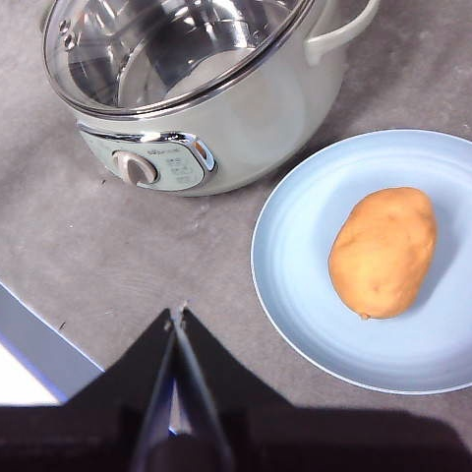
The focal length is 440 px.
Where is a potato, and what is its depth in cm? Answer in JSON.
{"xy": [383, 252], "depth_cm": 28.6}
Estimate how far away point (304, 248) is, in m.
0.366
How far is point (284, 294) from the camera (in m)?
0.353
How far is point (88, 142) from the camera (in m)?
0.385
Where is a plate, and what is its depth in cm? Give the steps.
Pixel: (296, 285)
Edge pixels: (366, 133), (366, 388)
Size in the image = 388 - 133 = 255 px
True size ≈ 19.9 cm
Depth = focal length * true size / size in the image = 440 * 19.9 / 255 = 34.3 cm
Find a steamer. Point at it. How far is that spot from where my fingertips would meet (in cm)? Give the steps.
Where the fingertips would meet: at (175, 320), depth ≈ 13.4 cm
Steamer: at (237, 118), depth ≈ 31.9 cm
Ahead = object depth - fingertip depth = 31.9 - 13.4 = 18.5 cm
Right of the fingertips ≈ 4.4 cm
Down from the fingertips ≈ -10.9 cm
Distance = sqrt(ahead^2 + right^2 + down^2) = sqrt(18.5^2 + 4.4^2 + (-10.9)^2) = 21.9 cm
